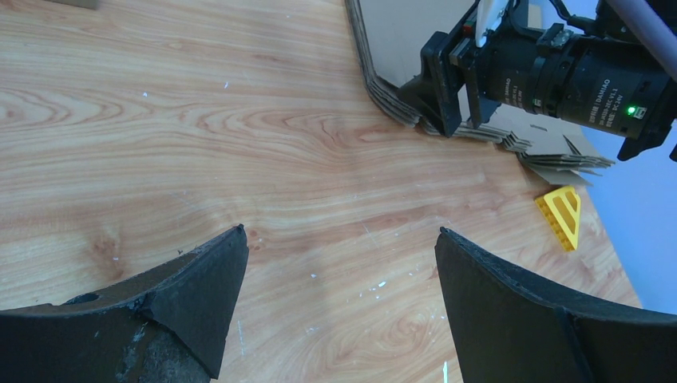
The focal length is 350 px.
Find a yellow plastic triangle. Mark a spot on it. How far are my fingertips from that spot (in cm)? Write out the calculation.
Where the fingertips would meet: pixel (341, 235), depth ≈ 14.9 cm
Yellow plastic triangle: pixel (558, 203), depth ≈ 55.0 cm
Ahead = object depth - fingertip depth = 55.0 - 14.9 = 40.1 cm
Right of the fingertips ≈ 34.5 cm
Down from the fingertips ≈ -0.3 cm
Total distance = sqrt(ahead^2 + right^2 + down^2) = sqrt(40.1^2 + 34.5^2 + (-0.3)^2) = 52.9 cm
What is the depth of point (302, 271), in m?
0.270
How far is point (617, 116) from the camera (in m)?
0.212
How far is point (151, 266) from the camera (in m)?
0.213
